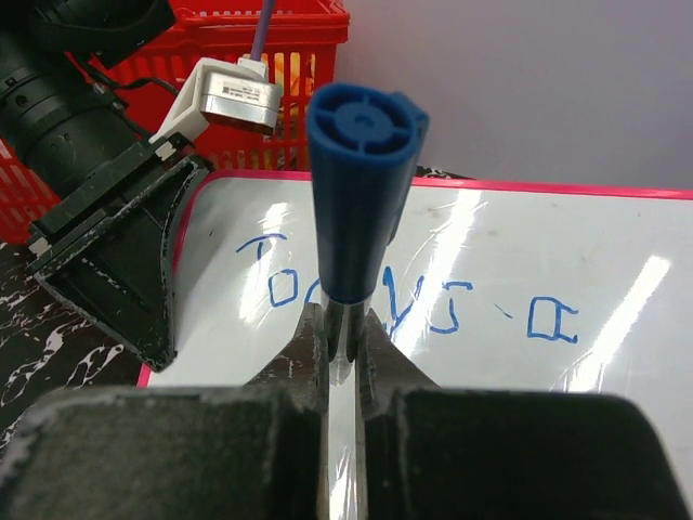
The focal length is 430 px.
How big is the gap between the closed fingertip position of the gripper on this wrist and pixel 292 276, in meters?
0.119

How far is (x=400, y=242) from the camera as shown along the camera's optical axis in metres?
0.261

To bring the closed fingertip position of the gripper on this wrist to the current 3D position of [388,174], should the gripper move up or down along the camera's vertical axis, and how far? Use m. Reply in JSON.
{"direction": "up", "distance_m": 0.030}

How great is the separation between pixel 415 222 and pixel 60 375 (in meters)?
0.331

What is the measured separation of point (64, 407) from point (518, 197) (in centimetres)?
26.2

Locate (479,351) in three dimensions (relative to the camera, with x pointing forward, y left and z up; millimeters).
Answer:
(230, -70, -47)

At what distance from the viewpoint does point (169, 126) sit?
0.230m

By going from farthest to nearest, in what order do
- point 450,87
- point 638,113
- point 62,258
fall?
point 450,87 > point 638,113 > point 62,258

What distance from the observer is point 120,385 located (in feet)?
1.169

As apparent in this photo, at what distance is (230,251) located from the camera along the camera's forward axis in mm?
275

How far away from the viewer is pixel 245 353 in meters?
0.249

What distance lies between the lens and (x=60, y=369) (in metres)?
0.366

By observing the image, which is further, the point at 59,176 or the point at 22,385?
the point at 22,385

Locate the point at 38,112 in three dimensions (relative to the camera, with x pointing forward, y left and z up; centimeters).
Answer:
(21.7, 16.2, 7.9)

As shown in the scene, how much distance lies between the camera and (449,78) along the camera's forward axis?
1.975 ft

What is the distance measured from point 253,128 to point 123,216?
8.8 centimetres

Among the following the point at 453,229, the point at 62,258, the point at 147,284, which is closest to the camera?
the point at 62,258

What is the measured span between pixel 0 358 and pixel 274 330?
0.300 metres

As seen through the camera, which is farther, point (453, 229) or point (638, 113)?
point (638, 113)

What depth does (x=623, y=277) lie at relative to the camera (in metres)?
0.234

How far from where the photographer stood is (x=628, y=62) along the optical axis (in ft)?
1.619

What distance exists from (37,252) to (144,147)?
76 mm

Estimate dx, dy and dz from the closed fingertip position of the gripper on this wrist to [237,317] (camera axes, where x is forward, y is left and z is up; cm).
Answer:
(10.8, 6.7, -1.3)

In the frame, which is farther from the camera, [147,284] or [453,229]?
[453,229]

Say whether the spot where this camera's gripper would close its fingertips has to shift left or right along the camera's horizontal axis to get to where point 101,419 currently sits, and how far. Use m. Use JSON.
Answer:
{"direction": "left", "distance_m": 0.018}

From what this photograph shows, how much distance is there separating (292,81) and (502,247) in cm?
29.3

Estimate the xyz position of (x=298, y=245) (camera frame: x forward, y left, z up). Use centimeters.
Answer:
(27.1, 3.3, 1.2)
